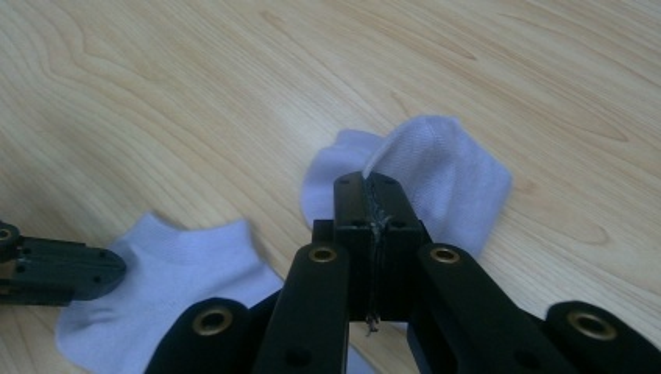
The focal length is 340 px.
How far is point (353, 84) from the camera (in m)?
0.217
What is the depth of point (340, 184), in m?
0.097
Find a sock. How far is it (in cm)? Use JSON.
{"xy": [470, 198], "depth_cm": 15.3}
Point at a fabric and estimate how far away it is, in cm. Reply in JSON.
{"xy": [189, 267], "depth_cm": 16.9}
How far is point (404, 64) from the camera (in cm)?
22.2
